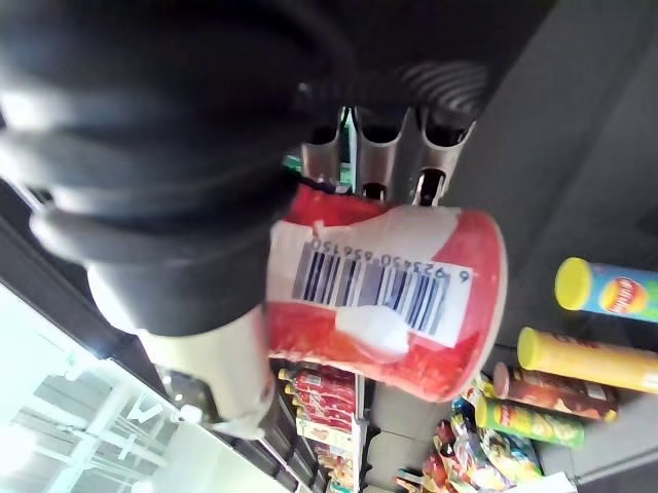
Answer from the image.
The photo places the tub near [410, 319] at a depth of 9 cm.
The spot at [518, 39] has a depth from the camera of 6 cm.
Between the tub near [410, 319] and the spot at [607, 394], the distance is 76 cm.
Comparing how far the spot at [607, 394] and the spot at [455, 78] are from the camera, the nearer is the spot at [455, 78].
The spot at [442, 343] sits 8 cm from the camera.
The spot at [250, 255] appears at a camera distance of 6 cm.
